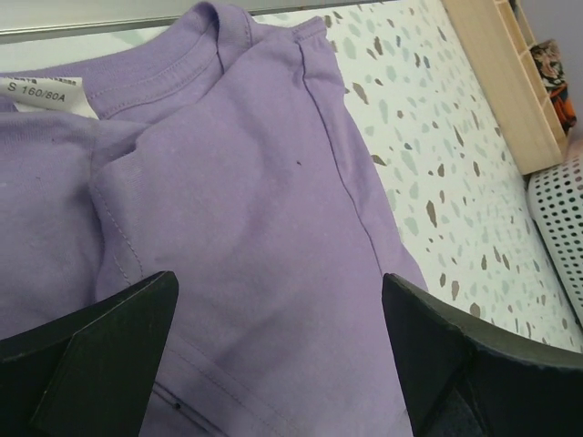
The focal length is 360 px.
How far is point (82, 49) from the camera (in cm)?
15.4
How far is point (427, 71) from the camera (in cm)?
38.9
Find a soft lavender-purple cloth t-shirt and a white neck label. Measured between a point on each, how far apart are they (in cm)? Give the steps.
Soft lavender-purple cloth t-shirt: pixel (221, 172), depth ≈ 18.3 cm
White neck label: pixel (31, 95), depth ≈ 13.3 cm
Offset across the image ≈ 6.6 cm
Depth offset = 18.3 - 13.3 = 5.0 cm
Total distance = √(offset across the image² + depth offset²) = √(6.6² + 5.0²) = 8.3 cm
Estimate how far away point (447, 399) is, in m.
0.09
